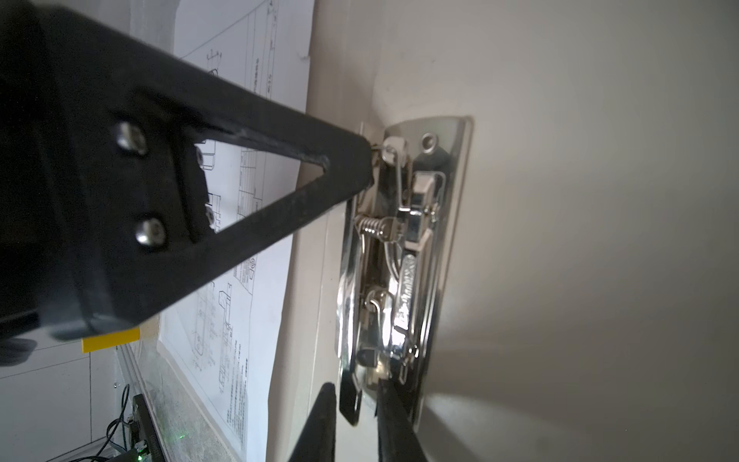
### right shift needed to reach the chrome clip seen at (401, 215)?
Yes

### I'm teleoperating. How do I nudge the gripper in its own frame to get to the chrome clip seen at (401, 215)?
1.6 centimetres to the right / 5.4 centimetres up / 2.4 centimetres forward

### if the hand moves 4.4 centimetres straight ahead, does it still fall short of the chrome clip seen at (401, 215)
No

